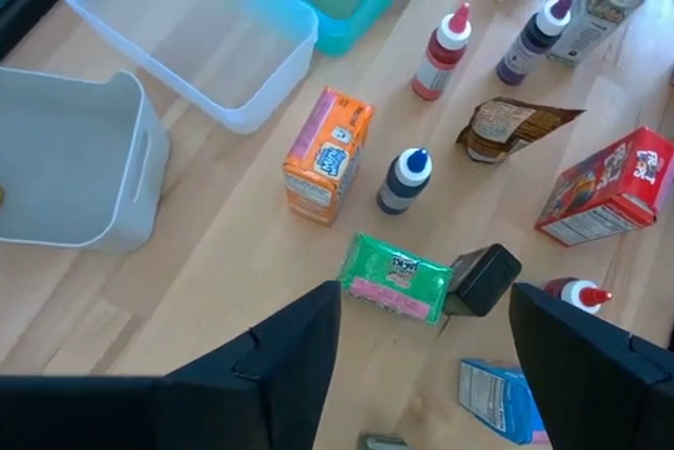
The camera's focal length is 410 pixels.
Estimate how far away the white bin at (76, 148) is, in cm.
34.3
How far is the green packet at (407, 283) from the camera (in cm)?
27.5
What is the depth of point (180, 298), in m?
0.356
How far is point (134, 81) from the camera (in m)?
0.308
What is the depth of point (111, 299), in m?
0.346
